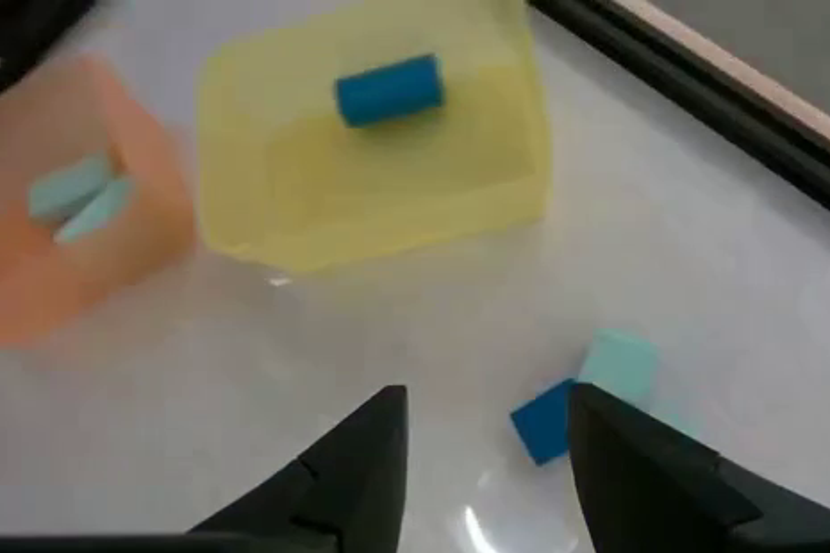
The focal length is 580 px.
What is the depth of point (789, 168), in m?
0.30
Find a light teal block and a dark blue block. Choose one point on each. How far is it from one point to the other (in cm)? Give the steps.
Light teal block: pixel (618, 368), depth ≈ 27.7 cm
Dark blue block: pixel (397, 90), depth ≈ 34.2 cm
Gap across the image ≈ 19.3 cm
Depth gap = 34.2 - 27.7 = 6.5 cm
Straight-line distance = √(gap across the image² + depth gap²) = √(19.3² + 6.5²) = 20.4 cm
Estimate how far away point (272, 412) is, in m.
0.35
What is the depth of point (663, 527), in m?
0.07
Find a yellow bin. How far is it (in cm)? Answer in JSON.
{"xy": [325, 193], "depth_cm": 37.0}
